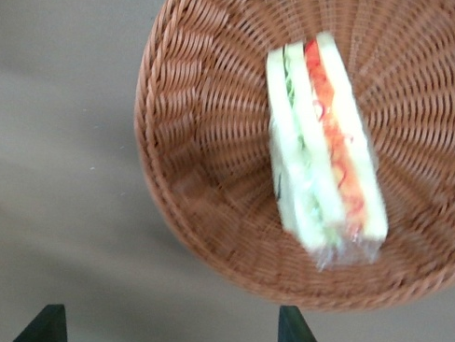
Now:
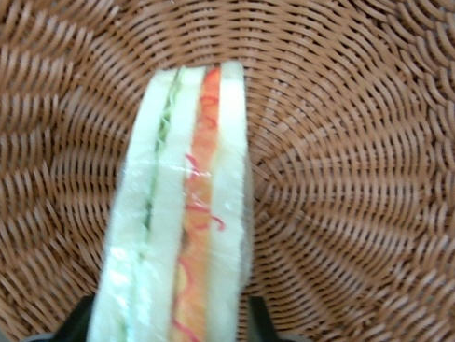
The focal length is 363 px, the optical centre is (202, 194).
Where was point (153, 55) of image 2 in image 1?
[260, 42]
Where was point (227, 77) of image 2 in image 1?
[323, 45]
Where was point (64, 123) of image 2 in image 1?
[201, 106]
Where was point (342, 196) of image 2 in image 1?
[416, 110]
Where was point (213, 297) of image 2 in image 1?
[360, 179]
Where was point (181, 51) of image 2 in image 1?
[280, 35]
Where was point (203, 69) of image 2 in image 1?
[301, 43]
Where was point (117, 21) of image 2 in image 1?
[228, 25]
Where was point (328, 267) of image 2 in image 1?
[412, 166]
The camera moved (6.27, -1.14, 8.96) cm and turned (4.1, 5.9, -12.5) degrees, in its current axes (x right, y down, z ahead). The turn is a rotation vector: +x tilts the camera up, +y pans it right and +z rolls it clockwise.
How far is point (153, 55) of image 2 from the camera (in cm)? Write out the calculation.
Match in image 1: (260, 42)
Lens distortion: small
With the camera's turn undone = (260, 42) rotated by (-4.1, -5.9, 12.5) degrees = (249, 85)
Disparity in x = 249 - 153 = 96 px
Pixels from centre = 249 - 202 = 47 px
Depth = (focal length × move right - pixels from centre × move ahead) / disparity = (363 × 6.27 - 47 × 8.96) / 96 = (2276.01 - 421.12) / 96 = 1854.89 / 96 = 19.3 cm
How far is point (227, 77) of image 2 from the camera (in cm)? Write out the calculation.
Match in image 1: (323, 45)
Lens distortion: small
With the camera's turn undone = (323, 45) rotated by (-4.1, -5.9, 12.5) degrees = (305, 102)
Disparity in x = 305 - 227 = 78 px
Pixels from centre = 305 - 202 = 103 px
Depth = (focal length × move right - pixels from centre × move ahead) / disparity = (363 × 6.27 - 103 × 8.96) / 78 = (2276.01 - 922.88) / 78 = 1353.13 / 78 = 17.3 cm
